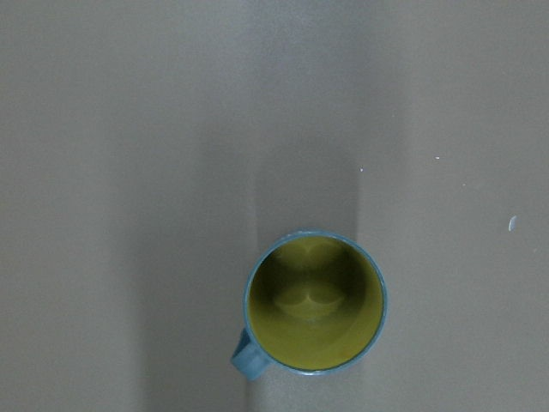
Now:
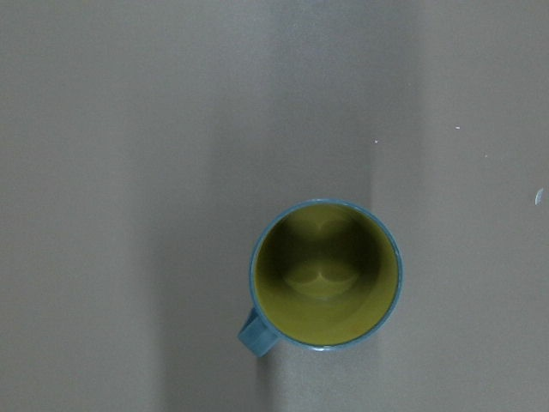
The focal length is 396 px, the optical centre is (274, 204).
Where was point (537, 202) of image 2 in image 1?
[510, 229]
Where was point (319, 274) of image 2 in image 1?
[307, 296]
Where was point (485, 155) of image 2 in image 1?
[463, 184]
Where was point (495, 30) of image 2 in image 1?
[472, 67]
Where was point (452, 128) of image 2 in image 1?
[432, 158]
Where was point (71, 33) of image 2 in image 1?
[66, 58]
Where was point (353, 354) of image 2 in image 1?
[339, 372]
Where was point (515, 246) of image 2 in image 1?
[490, 270]
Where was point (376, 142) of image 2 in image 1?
[361, 170]
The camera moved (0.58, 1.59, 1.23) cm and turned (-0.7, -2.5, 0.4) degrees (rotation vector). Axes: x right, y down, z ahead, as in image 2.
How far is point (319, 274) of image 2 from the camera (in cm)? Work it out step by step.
Match in image 1: (307, 296)
Lens distortion: small
Without the rotation = (307, 296) rotated by (0.7, 2.5, -0.4) degrees = (325, 291)
Shift in y = 291 − 274 = 17 px
Pixels from centre = 291 − 204 = 87 px
Depth = (focal length × move down − pixels from centre × move ahead) / shift = (396 × 1.59 − 87 × 1.23) / 17 = (629.64 − 107.01) / 17 = 522.63 / 17 = 30.7 cm
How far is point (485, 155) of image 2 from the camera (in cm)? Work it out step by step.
Match in image 1: (463, 184)
Lens distortion: small
Without the rotation = (463, 184) rotated by (0.7, 2.5, -0.4) degrees = (485, 177)
Shift in y = 177 − 155 = 22 px
Pixels from centre = 177 − 204 = -27 px
Depth = (focal length × move down − pixels from centre × move ahead) / shift = (396 × 1.59 − (-27) × 1.23) / 22 = (629.64 − (-33.21)) / 22 = 662.85 / 22 = 30.1 cm
